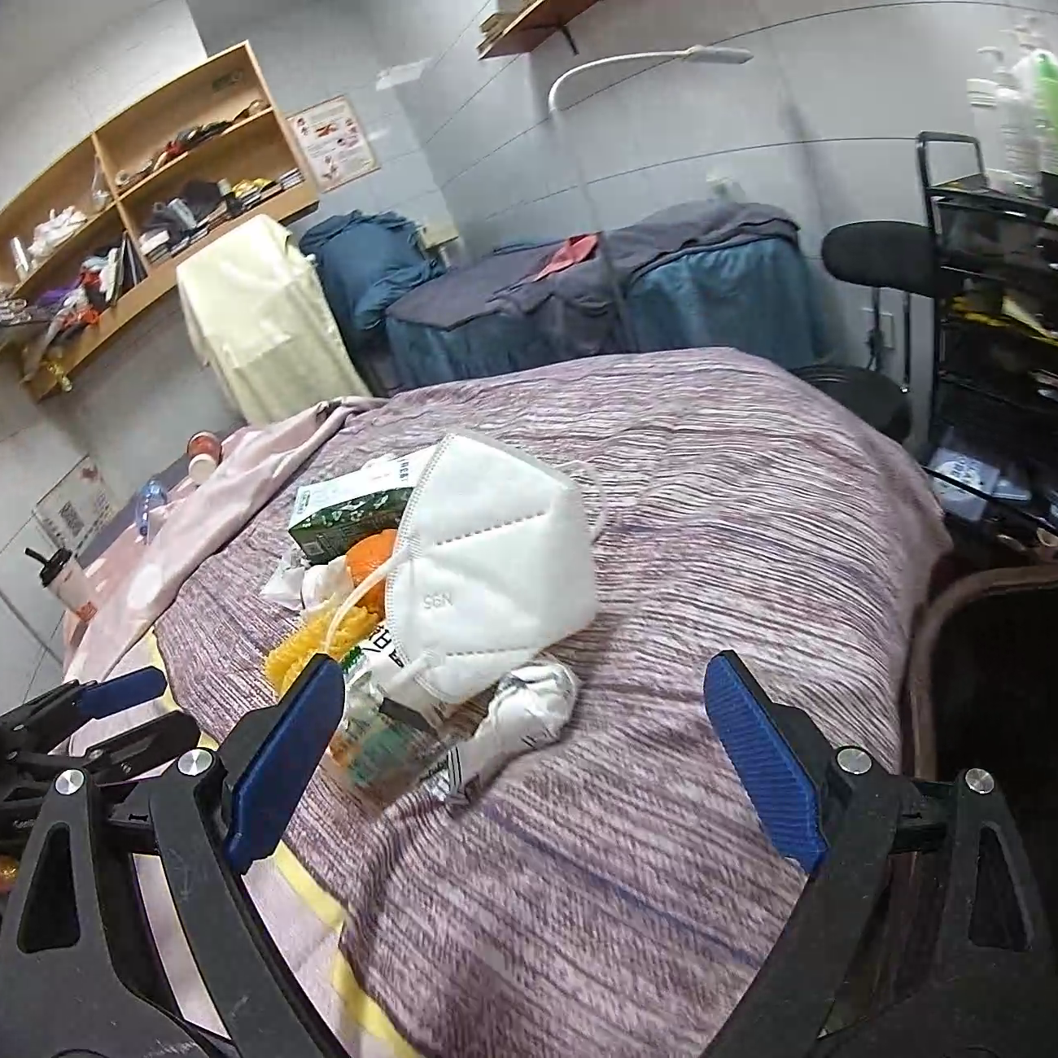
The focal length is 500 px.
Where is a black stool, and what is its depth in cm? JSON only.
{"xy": [874, 255], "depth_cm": 63.9}
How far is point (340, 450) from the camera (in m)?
0.667
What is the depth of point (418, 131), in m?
2.221
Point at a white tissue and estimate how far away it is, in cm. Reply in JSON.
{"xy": [531, 706], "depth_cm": 19.9}
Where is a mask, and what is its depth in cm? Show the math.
Location: (490, 570)
Edge pixels: (397, 538), (563, 638)
Span in the image = √((563 - 397)² + (638 - 538)²) = 194 px
Real span ≈ 9.1 cm
Distance from the camera = focal length · real span / span in the image = 500 · 9.1 / 194 = 23.5 cm
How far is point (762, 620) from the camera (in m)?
0.183
